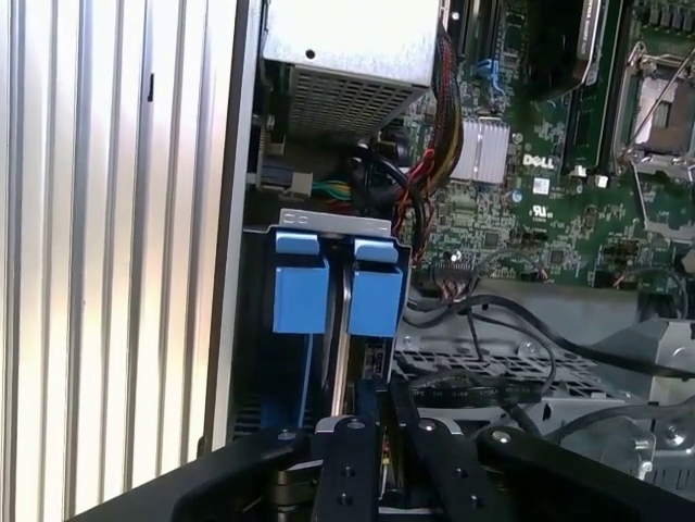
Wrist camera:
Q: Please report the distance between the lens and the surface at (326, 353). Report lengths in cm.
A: 19.3 cm.
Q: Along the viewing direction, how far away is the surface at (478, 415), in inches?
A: 9.9 in.
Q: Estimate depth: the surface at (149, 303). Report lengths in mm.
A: 309 mm.
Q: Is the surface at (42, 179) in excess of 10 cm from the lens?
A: Yes.
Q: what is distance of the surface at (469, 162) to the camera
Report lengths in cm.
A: 30.8 cm.
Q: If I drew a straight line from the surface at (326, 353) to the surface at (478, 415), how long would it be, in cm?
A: 11.6 cm.
